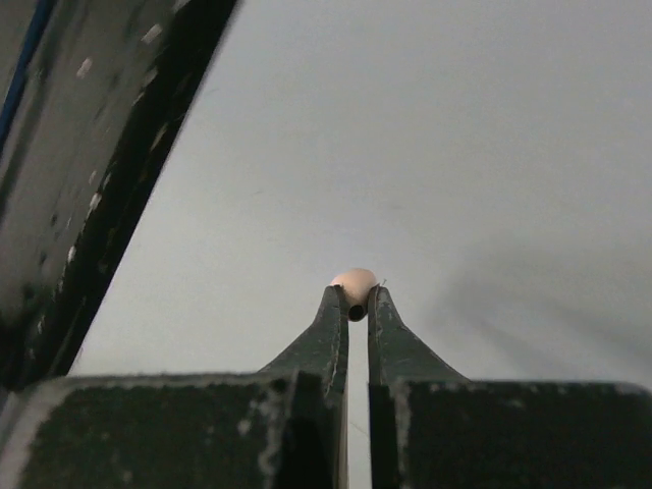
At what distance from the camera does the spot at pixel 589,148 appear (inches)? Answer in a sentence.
The camera is separated from the spot at pixel 589,148 by 6.0 inches.
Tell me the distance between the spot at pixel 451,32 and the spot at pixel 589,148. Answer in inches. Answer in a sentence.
Between the spot at pixel 451,32 and the spot at pixel 589,148, the distance is 2.6 inches.
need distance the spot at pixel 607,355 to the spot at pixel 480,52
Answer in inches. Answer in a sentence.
The distance from the spot at pixel 607,355 to the spot at pixel 480,52 is 5.0 inches.
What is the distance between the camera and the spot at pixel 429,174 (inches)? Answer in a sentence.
The spot at pixel 429,174 is at a depth of 6.7 inches.
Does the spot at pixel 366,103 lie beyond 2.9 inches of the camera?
yes
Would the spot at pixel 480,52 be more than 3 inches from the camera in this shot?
yes
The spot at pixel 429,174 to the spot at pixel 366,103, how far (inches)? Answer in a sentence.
The Euclidean distance from the spot at pixel 429,174 to the spot at pixel 366,103 measures 1.5 inches.
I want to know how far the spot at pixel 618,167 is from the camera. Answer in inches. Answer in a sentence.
The depth at the spot at pixel 618,167 is 5.9 inches.
